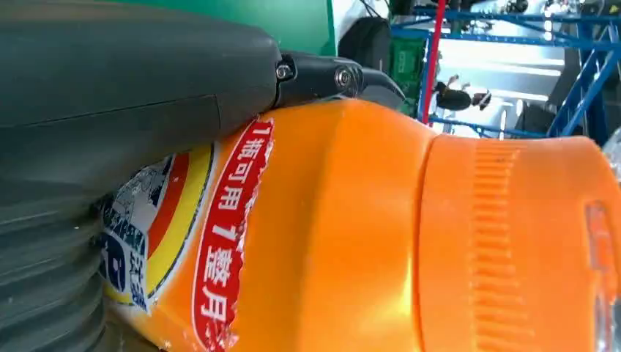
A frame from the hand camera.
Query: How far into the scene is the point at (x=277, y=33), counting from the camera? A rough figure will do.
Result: 62 cm
